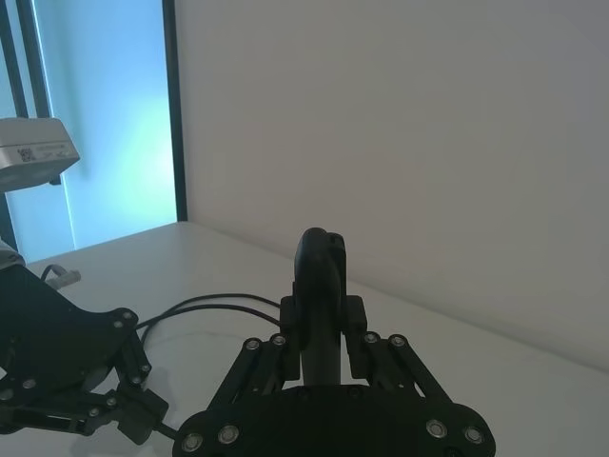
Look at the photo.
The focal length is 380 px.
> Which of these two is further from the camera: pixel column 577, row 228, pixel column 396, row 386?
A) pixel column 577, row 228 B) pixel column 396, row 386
A)
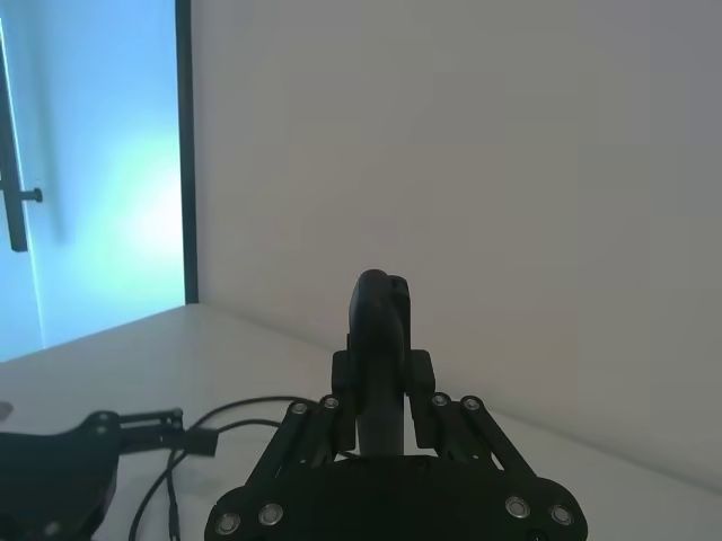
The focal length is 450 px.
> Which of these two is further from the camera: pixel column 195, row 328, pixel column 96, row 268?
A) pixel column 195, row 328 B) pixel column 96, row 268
B)
